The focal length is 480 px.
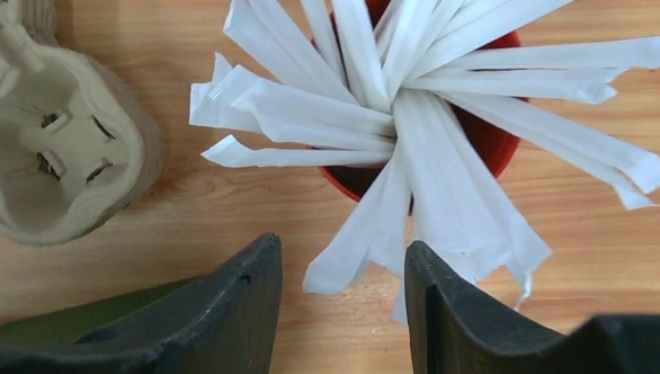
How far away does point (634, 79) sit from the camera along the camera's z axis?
0.362m

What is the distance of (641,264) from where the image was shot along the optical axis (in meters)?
0.371

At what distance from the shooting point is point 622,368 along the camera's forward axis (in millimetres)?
31

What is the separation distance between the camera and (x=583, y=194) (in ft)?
1.203

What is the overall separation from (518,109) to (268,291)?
0.133 metres

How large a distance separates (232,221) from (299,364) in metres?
0.122

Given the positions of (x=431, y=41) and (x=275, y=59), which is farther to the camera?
(x=431, y=41)

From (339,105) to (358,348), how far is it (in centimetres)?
23.8

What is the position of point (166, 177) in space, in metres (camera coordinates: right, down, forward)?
(-0.120, -0.007, 0.364)

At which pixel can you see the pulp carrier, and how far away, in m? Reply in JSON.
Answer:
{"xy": [12, 112], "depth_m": 0.305}

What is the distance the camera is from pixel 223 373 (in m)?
0.089

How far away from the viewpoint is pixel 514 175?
14.40 inches

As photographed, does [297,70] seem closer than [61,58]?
Yes

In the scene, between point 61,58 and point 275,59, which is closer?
point 275,59

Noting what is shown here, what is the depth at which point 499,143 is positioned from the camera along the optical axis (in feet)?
0.735

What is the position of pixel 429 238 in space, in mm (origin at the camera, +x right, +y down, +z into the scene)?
(36, 18, 169)

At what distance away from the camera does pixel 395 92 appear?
0.240 m
